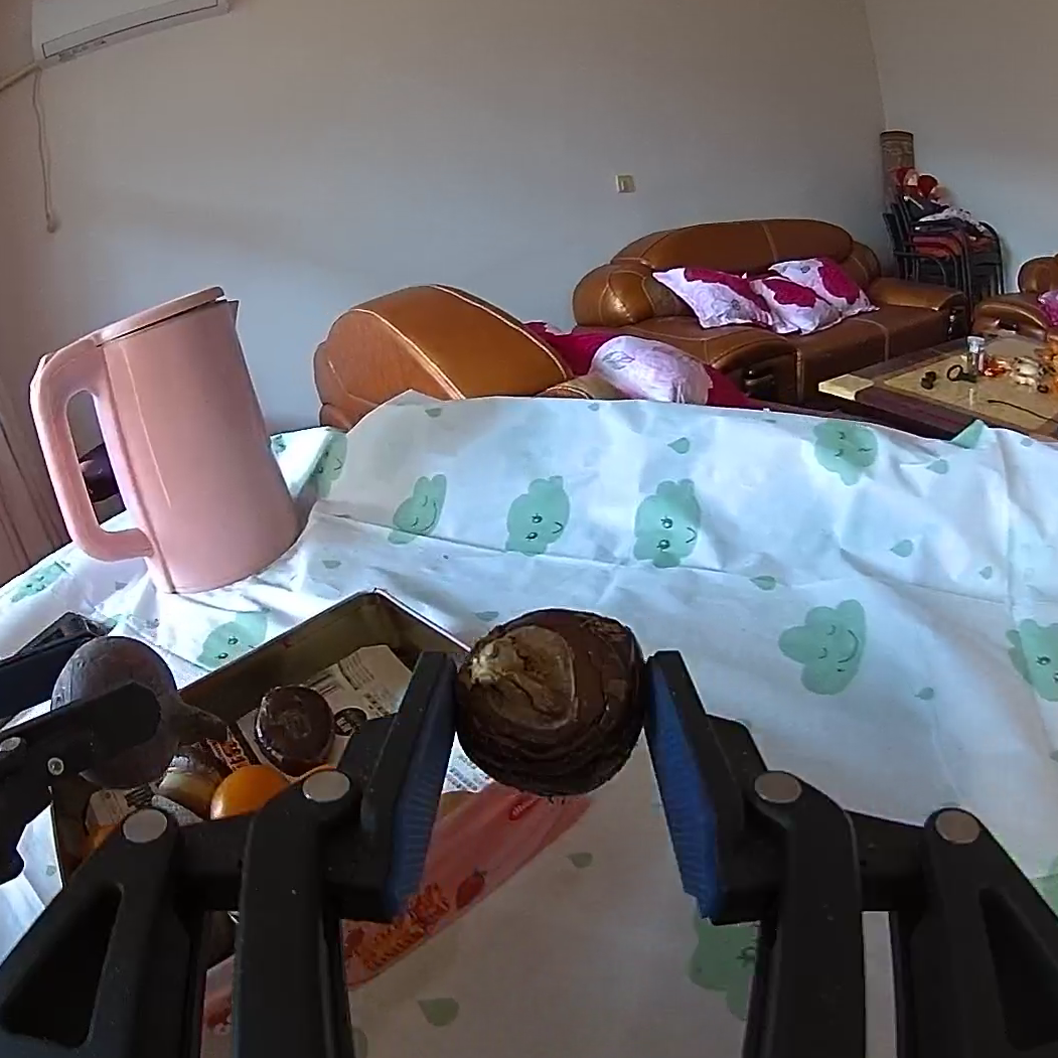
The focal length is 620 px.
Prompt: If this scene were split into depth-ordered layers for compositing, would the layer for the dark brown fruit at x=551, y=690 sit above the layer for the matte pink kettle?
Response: yes

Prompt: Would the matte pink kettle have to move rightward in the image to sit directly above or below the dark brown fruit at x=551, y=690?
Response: yes

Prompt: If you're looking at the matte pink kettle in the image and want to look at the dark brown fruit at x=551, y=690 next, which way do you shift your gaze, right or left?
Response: right

